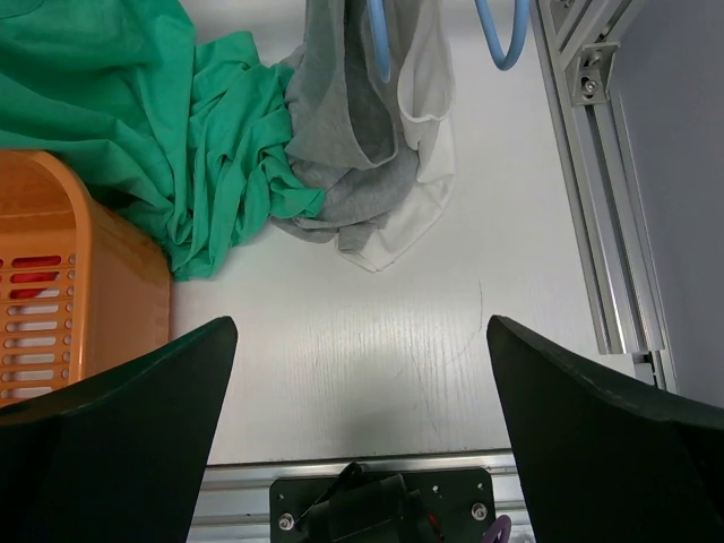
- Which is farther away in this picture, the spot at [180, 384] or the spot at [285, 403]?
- the spot at [285, 403]
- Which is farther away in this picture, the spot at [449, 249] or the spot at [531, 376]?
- the spot at [449, 249]
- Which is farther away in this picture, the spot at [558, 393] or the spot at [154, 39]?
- the spot at [154, 39]
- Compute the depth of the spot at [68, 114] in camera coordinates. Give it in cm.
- 30.7 cm
